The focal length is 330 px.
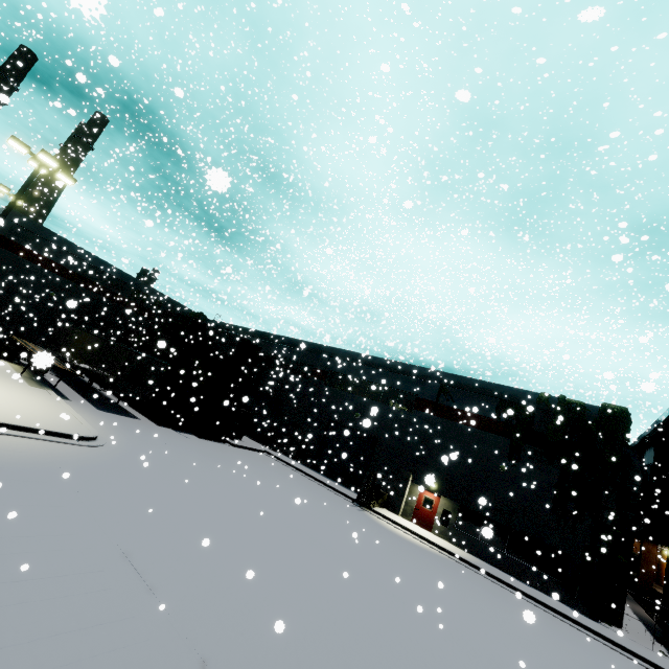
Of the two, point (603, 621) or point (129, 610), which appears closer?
point (129, 610)

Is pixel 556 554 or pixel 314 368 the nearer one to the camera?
pixel 556 554

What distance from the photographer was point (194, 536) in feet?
31.3

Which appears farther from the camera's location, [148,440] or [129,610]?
[148,440]

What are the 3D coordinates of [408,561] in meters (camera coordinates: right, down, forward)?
(3.32, 10.25, 15.08)

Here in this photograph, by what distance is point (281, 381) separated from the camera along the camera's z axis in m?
34.5

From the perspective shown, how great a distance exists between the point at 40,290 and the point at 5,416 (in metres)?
26.5

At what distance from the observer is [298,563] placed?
1048 centimetres

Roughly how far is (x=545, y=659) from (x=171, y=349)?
639 inches

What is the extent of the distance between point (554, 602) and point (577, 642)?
4.07 metres

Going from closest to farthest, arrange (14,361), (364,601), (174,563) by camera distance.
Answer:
1. (174,563)
2. (364,601)
3. (14,361)

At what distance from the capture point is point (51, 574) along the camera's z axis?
6.07 m

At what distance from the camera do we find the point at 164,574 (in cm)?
734

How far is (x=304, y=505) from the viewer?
57.4ft

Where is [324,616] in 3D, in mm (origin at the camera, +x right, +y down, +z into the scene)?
(-244, 6928, 8227)

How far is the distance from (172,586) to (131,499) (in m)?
4.32

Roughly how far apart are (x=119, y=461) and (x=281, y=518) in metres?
6.83

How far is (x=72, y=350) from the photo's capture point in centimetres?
2567

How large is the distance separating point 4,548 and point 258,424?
92.8 ft

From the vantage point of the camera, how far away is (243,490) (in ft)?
51.5

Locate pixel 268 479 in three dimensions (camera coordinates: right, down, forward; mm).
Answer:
(-3963, 8643, 19969)

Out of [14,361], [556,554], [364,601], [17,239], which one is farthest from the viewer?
[17,239]

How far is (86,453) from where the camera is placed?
12.5 meters
